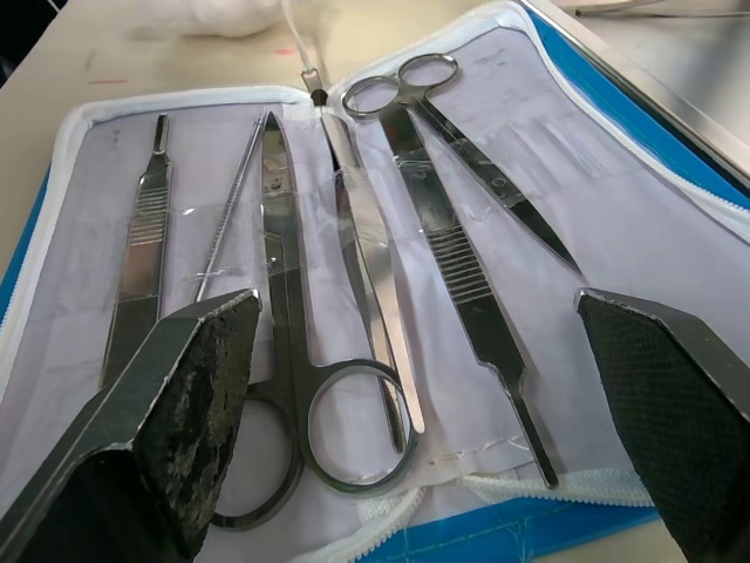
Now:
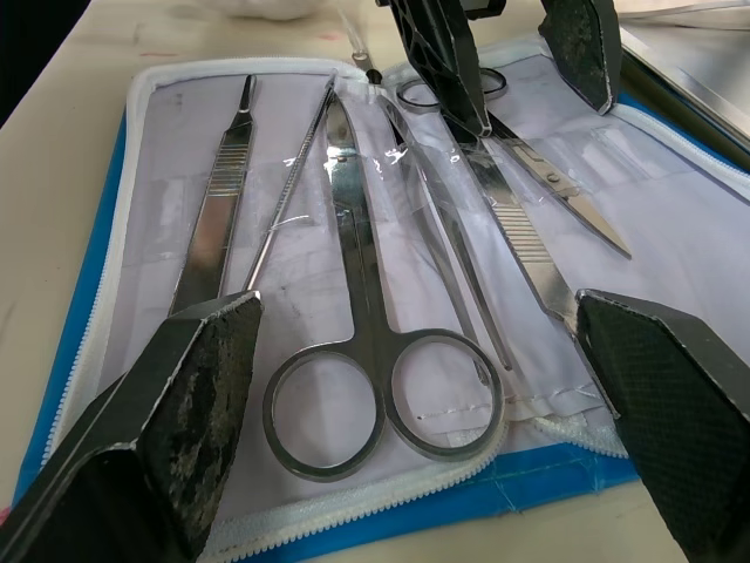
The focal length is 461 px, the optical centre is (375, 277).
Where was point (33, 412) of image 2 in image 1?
out of view
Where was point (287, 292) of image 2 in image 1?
hidden
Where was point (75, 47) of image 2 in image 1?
[29, 80]
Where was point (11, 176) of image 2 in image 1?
out of view
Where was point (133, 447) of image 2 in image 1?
on the gripper
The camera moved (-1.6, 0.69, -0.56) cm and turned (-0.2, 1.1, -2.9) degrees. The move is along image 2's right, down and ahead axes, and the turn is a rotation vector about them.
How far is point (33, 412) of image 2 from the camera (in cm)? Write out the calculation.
Same point in image 1: out of view, so can't triangulate
Estimated depth ≈ 8.3 cm
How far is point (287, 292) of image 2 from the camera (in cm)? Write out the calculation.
Same point in image 1: hidden, so can't triangulate
Estimated depth ≈ 10.2 cm
